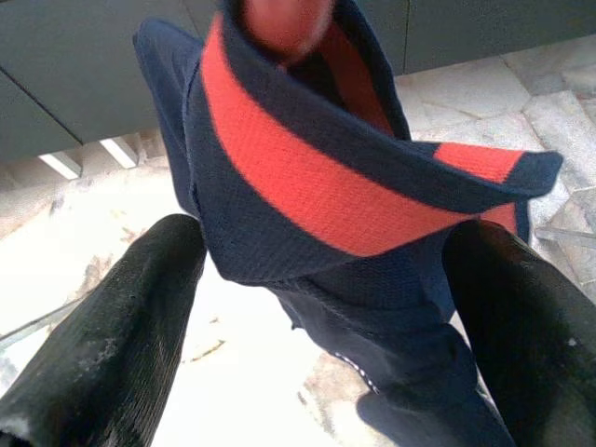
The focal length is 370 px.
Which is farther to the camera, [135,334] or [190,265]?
[190,265]

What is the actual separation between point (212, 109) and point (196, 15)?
2.149ft

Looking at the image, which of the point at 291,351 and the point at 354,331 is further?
the point at 291,351

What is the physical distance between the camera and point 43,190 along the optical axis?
1080mm

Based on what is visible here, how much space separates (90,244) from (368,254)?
1053 mm

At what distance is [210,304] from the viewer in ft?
2.76

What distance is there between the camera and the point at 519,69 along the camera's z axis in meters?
0.95

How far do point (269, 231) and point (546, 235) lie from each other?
860 millimetres

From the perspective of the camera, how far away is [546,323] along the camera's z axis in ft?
0.20

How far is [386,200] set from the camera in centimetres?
6.1

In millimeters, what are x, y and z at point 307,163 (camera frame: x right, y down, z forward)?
(2, -10, 62)

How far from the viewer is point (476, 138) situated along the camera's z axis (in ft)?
2.92

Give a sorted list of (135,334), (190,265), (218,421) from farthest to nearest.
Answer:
(218,421), (190,265), (135,334)

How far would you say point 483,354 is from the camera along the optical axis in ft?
0.26

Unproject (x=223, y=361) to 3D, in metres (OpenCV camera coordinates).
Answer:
(-0.156, 0.283, 0.782)

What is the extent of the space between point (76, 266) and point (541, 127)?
46.68 inches

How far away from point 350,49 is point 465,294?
6.2 centimetres

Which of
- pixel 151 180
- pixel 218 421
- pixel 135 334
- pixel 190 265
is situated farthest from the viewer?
pixel 151 180

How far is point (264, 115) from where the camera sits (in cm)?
6.1

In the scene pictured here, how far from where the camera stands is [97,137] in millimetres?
850

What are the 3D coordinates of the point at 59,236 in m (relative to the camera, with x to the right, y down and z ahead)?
(-0.641, 0.026, 1.000)

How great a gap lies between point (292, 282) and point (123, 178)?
1076mm

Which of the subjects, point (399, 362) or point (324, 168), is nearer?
point (324, 168)
